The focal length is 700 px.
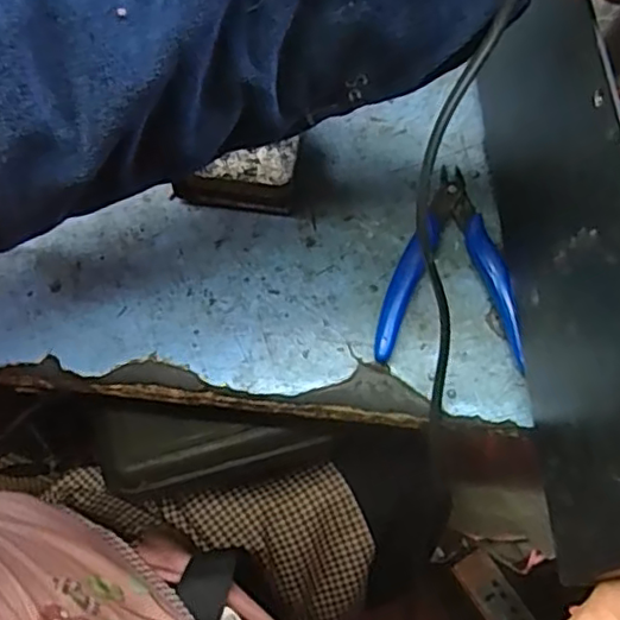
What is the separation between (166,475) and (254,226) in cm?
17.4

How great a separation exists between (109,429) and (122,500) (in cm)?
11.2

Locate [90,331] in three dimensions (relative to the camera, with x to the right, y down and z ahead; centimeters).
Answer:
(-11.4, 1.1, 36.6)

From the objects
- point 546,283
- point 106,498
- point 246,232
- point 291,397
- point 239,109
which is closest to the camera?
point 239,109

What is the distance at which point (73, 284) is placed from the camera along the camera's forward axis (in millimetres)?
378

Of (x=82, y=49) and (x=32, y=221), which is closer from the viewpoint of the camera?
(x=82, y=49)

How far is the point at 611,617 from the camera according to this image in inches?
10.27

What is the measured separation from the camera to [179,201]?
1.326 ft

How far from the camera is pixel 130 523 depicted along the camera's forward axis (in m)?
0.519

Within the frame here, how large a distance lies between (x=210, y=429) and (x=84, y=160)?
0.809 feet

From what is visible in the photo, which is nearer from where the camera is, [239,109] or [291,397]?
[239,109]

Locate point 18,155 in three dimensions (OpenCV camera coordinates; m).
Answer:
(-0.099, -0.053, 0.237)

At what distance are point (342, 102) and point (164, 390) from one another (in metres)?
0.173

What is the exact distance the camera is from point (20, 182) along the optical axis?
0.245 m

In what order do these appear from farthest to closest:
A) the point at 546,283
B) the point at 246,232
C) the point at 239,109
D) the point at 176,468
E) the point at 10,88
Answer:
the point at 176,468 > the point at 246,232 > the point at 546,283 > the point at 239,109 > the point at 10,88

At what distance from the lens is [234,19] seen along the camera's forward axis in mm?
240

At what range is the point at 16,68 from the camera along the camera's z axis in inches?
8.84

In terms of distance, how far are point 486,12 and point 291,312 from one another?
0.177m

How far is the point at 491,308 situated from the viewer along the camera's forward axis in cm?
38.2

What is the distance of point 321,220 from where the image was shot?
1.312ft

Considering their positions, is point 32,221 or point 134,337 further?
point 134,337

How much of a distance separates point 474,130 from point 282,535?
347 millimetres

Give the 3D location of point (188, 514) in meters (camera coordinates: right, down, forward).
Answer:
(-0.098, 0.164, 0.565)
